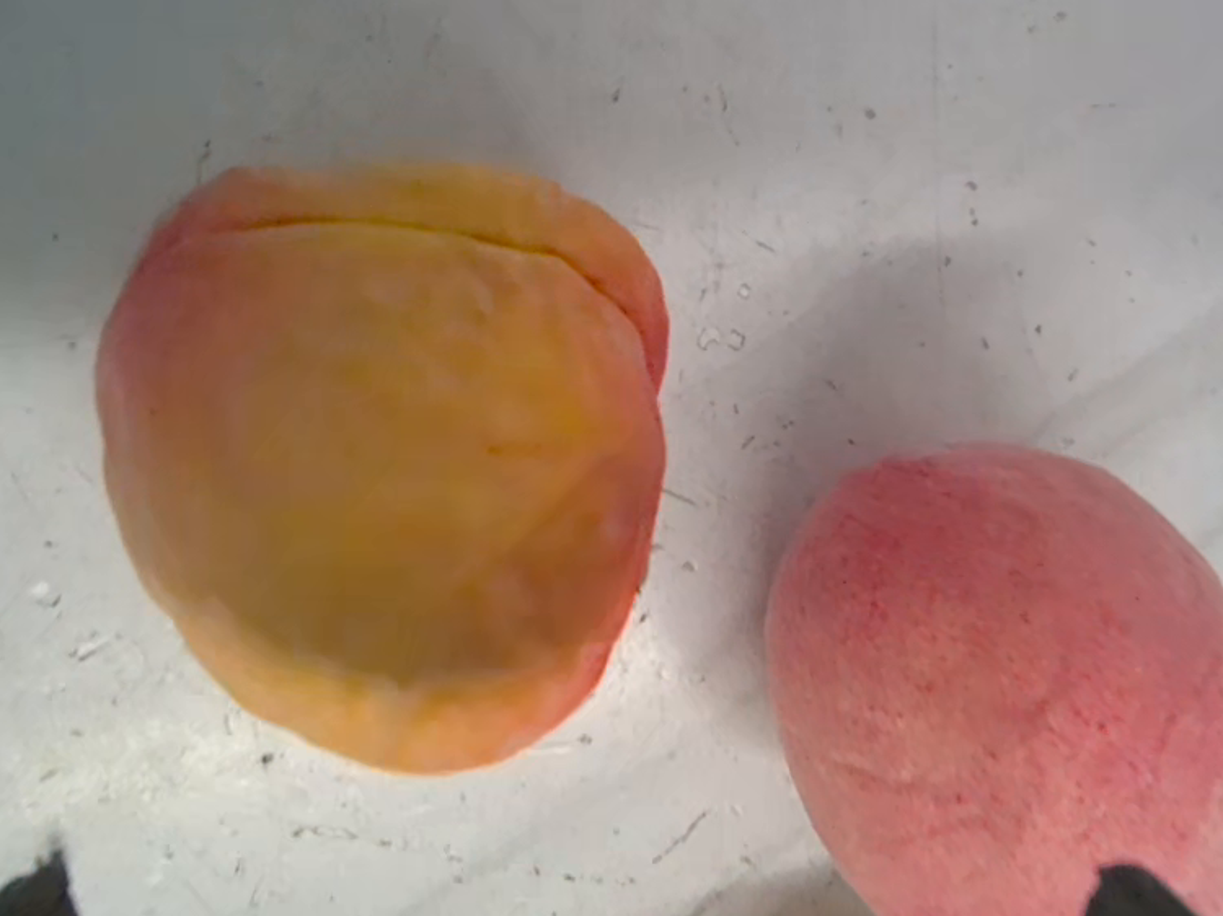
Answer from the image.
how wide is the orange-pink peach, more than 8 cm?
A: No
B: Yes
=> A: No
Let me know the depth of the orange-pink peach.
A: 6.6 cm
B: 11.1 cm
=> B: 11.1 cm
